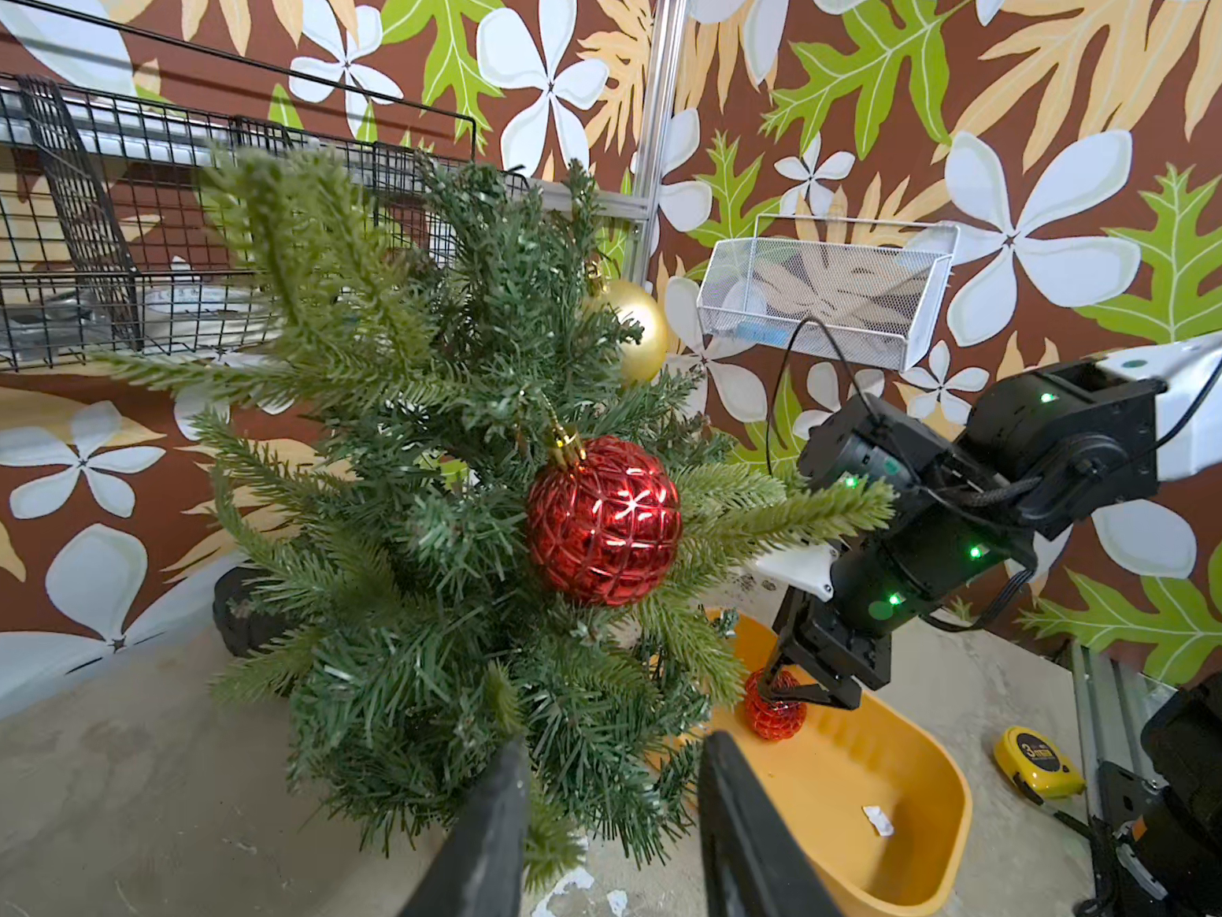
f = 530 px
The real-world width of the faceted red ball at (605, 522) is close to 5 centimeters.
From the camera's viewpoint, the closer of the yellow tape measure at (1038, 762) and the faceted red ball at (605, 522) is the faceted red ball.
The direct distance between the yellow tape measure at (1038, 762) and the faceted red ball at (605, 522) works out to 54 centimeters.
